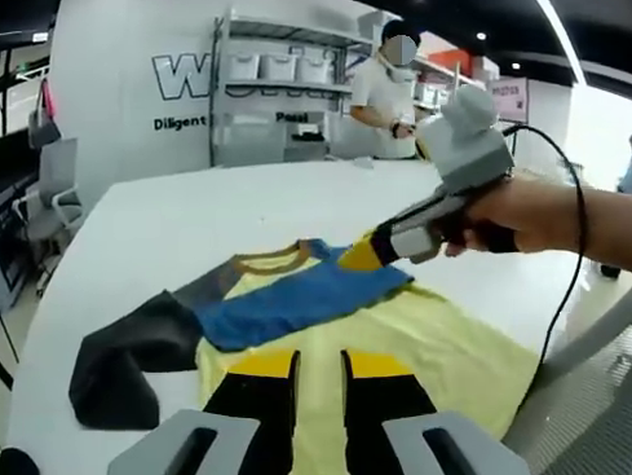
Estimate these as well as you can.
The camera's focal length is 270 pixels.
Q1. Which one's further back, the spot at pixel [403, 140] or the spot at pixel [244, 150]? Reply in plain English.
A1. The more distant is the spot at pixel [244, 150].

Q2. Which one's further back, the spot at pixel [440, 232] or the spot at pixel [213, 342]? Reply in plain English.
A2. The more distant is the spot at pixel [213, 342].

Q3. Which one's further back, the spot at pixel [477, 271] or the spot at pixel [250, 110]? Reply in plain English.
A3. The more distant is the spot at pixel [250, 110].

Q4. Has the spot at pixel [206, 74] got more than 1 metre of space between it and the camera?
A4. Yep.

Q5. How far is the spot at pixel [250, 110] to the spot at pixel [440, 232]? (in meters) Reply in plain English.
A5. That's roughly 2.82 metres.

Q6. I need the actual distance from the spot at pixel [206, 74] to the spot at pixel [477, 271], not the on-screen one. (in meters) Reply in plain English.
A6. Approximately 2.78 metres.

